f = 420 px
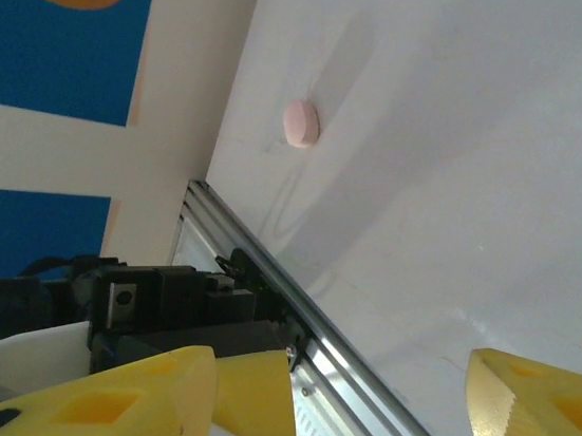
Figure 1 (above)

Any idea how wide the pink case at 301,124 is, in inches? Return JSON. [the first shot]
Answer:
{"estimate_in": 2}
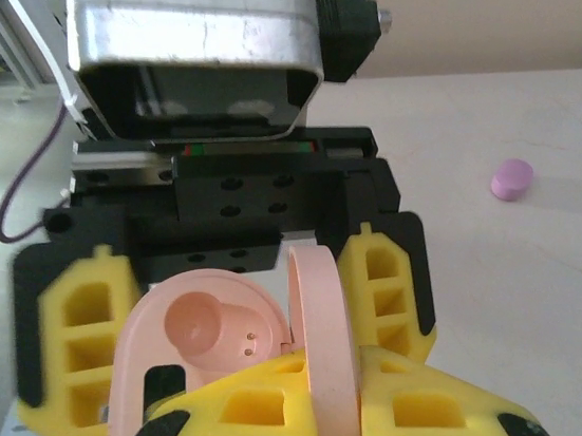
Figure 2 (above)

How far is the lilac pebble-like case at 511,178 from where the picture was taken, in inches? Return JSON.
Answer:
{"estimate_in": 20}
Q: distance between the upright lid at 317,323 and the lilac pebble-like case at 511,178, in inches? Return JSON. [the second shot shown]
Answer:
{"estimate_in": 19}
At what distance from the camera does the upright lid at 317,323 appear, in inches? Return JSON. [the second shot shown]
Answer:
{"estimate_in": 3}
